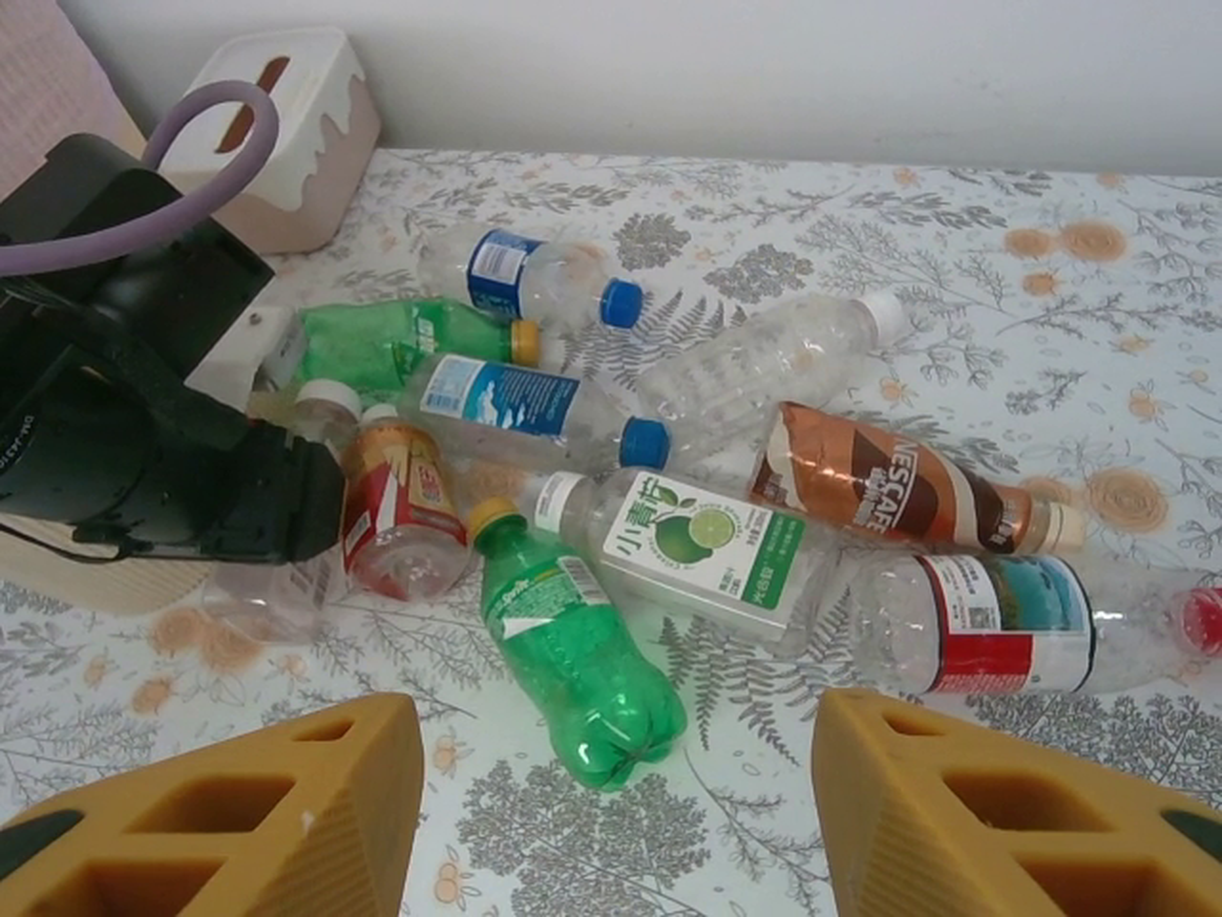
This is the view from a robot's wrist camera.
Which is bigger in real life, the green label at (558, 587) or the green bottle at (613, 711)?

The green bottle

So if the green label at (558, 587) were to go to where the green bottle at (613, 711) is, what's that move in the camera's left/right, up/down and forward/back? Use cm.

Right by 2.6 centimetres / down by 5.3 centimetres / back by 2.0 centimetres

